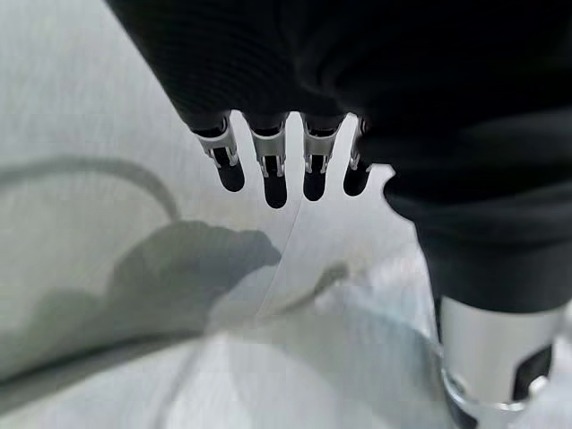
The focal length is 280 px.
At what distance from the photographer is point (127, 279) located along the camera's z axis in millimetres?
221

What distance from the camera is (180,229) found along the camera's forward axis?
239 millimetres

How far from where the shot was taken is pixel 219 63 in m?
0.069

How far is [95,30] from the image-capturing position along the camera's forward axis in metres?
0.184

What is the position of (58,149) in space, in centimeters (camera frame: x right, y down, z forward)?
(-14.5, -4.1, 18.6)

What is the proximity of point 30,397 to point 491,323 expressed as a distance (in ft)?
0.888

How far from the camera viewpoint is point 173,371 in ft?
0.706

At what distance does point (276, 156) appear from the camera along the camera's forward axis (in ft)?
0.534

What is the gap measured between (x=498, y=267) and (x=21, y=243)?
25.3 centimetres

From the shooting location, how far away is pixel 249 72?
0.232 feet

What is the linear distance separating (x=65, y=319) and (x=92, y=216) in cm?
7.8

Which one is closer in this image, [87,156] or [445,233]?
[445,233]

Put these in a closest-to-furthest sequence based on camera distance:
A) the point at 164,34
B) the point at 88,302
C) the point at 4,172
the point at 164,34
the point at 4,172
the point at 88,302

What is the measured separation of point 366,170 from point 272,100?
0.387ft

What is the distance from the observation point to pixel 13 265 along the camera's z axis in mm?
183

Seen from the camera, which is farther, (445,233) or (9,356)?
(9,356)

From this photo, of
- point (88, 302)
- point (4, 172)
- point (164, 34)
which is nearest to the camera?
point (164, 34)

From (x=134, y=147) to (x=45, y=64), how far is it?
64 millimetres

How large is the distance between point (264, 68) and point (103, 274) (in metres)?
0.209

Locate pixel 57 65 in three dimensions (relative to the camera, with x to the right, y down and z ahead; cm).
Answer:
(-13.8, -9.0, 17.8)

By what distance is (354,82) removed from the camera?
2.26 inches

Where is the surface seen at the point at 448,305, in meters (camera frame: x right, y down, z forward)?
(0.056, 0.032, 0.095)
